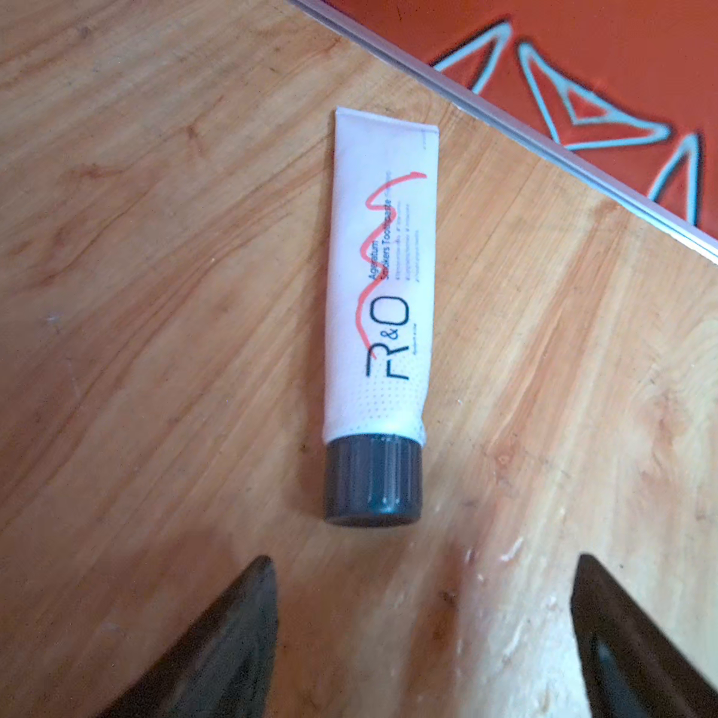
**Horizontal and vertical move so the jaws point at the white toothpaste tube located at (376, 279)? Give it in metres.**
0.015 metres left, then 0.045 metres up

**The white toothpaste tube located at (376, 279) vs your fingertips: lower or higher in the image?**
higher

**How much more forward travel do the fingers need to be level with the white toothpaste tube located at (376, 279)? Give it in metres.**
0.074 metres

